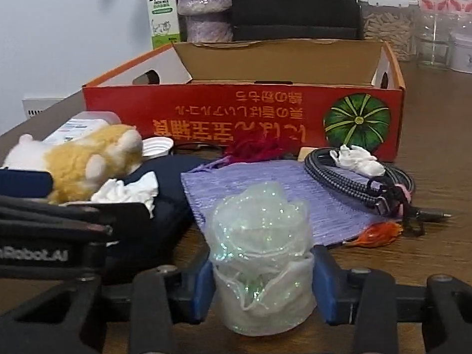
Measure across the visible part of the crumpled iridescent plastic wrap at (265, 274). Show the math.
Real size ≈ 5.9 cm
Edge pixels: (250, 185), (276, 334)
Size in the image = √((276 - 250)² + (334 - 185)²) = 151 px
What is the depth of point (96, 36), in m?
1.03
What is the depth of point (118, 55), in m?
1.04
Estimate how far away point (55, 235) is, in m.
0.11
